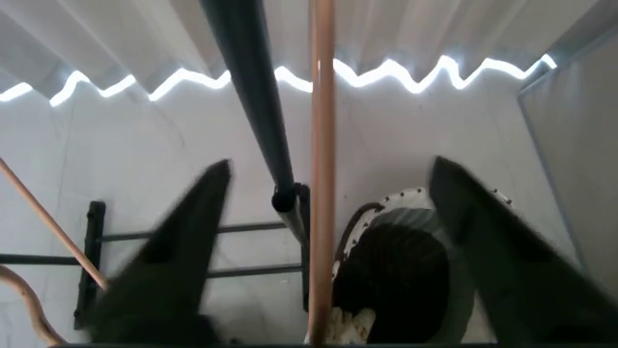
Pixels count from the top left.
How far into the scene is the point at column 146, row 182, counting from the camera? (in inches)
The point at column 146, row 182 sits about 43.4 in away.

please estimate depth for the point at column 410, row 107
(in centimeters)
Roughly 115.9 cm from the viewpoint.

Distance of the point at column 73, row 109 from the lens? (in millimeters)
Depth: 1158 mm.

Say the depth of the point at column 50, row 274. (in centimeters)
About 102.3 cm.

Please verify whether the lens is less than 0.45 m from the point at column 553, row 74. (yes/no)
no

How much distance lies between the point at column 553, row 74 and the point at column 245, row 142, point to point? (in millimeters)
Roughly 1116 mm.

